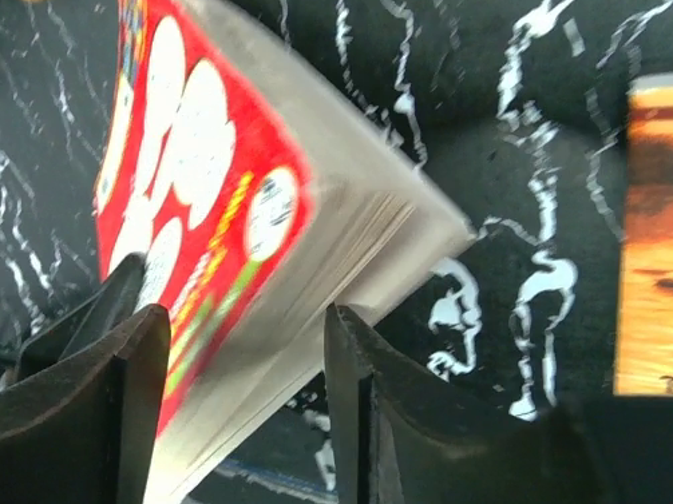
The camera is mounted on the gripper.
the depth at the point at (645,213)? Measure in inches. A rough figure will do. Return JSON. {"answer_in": 8}
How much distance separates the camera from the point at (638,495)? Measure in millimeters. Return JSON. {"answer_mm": 33}
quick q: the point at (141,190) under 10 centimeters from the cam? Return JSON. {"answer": false}
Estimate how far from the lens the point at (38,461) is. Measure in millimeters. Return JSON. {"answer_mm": 62}
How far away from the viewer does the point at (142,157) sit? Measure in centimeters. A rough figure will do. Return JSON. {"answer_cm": 23}
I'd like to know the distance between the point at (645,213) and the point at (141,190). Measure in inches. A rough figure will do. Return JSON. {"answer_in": 7}
